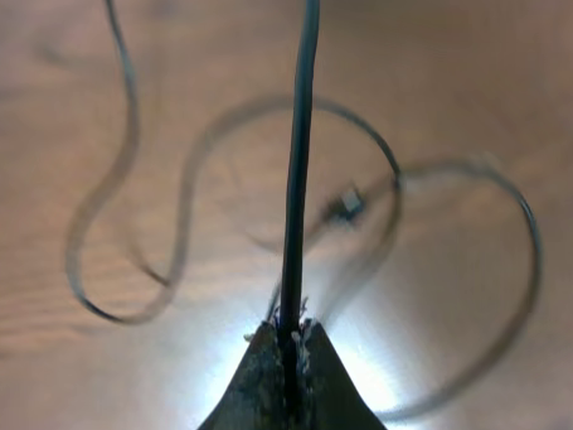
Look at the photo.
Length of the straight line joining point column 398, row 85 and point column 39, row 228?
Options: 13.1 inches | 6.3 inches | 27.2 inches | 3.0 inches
13.1 inches
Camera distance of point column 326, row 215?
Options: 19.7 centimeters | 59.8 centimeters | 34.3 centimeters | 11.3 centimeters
34.3 centimeters
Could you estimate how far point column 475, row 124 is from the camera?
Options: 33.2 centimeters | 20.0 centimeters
33.2 centimeters
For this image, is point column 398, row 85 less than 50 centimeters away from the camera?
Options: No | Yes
Yes
